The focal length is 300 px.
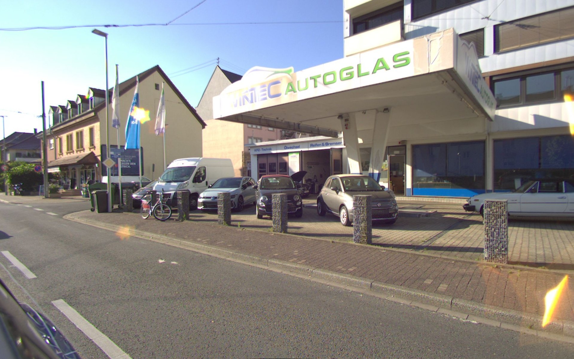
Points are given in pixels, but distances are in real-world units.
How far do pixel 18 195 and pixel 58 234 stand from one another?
30.6 metres

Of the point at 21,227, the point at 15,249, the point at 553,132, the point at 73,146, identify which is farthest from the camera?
the point at 73,146

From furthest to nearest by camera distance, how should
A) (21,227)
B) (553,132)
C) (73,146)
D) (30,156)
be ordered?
(30,156) > (73,146) > (553,132) > (21,227)

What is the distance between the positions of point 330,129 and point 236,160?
89.2 ft

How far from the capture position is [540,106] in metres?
12.4

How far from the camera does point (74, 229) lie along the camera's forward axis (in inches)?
404

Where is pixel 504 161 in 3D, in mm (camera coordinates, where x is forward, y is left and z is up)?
(13842, -10313, 754)

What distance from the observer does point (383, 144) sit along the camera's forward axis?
37.8ft

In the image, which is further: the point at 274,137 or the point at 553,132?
the point at 274,137

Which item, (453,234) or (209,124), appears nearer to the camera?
(453,234)

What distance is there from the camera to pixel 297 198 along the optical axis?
10201mm

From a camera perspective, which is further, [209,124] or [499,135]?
[209,124]

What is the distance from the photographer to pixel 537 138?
13.1 metres

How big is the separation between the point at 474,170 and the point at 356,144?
686cm

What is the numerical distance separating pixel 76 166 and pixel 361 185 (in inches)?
1097

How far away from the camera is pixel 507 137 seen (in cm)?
1367

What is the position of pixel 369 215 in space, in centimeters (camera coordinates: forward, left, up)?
(618, -180, -75)

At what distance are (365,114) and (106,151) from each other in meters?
24.8

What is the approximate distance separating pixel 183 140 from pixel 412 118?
26710mm

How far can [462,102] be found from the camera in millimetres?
10984

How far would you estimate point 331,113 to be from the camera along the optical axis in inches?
492

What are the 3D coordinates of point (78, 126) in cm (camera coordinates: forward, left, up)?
(3087, 2116, 528)

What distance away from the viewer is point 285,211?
7757mm
